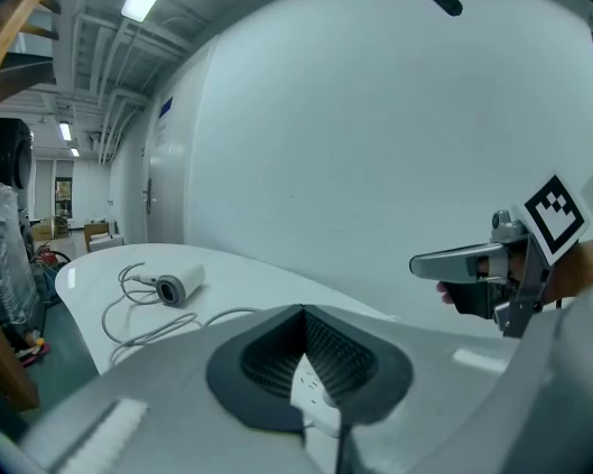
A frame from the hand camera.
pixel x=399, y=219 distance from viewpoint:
0.384 m.
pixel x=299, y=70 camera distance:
0.430 m.
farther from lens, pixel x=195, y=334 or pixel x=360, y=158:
Pixel x=360, y=158.
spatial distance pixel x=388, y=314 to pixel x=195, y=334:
0.500 m.
